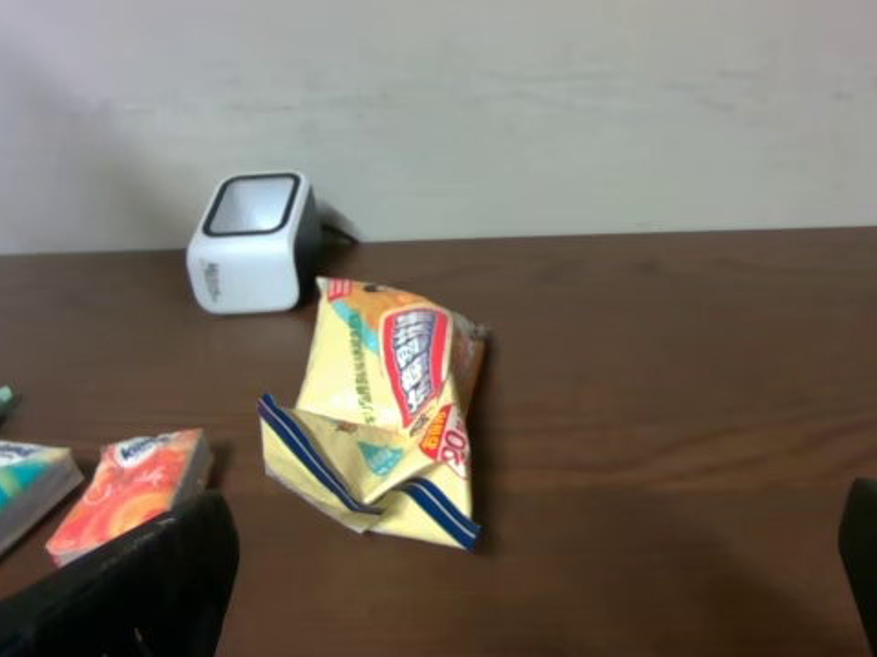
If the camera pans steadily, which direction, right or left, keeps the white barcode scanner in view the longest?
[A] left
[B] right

[A]

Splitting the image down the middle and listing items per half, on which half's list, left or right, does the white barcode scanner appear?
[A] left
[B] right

[A]

